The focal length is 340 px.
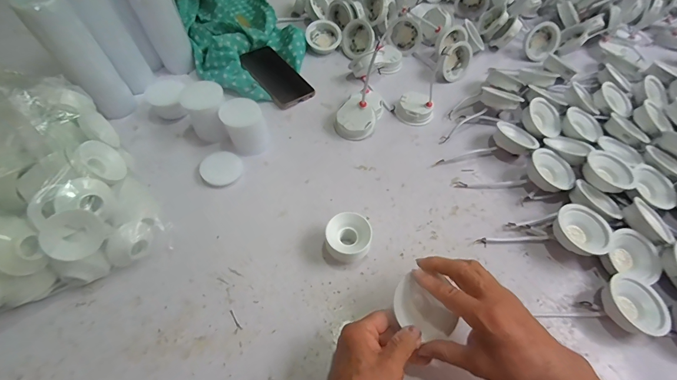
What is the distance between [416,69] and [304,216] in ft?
1.315

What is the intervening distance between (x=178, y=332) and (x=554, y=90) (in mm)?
752

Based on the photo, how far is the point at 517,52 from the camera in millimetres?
717

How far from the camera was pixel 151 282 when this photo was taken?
0.420 m

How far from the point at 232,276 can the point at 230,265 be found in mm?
16

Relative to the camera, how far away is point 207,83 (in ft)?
1.666

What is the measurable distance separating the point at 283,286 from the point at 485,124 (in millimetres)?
442

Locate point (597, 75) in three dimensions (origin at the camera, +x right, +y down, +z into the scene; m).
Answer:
(0.502, -0.221, 0.654)

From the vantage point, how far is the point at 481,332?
299mm

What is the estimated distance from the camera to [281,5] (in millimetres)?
795

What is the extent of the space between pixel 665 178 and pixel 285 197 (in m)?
0.569

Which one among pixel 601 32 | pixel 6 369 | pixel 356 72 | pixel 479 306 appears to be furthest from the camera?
pixel 601 32

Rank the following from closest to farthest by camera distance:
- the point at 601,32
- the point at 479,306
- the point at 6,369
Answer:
the point at 479,306
the point at 6,369
the point at 601,32

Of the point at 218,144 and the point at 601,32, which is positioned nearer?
the point at 218,144

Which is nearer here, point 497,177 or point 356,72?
point 497,177

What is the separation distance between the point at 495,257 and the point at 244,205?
356 mm

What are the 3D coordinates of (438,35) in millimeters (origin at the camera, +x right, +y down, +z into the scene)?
(203, -314, 686)

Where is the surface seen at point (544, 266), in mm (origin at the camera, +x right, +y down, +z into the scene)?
(274, 102, 451)

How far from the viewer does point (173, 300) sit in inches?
16.18

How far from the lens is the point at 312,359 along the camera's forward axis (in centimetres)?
38.3

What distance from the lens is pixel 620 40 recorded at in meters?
0.728

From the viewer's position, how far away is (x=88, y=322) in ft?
1.281

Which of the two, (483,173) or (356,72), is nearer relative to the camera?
(483,173)
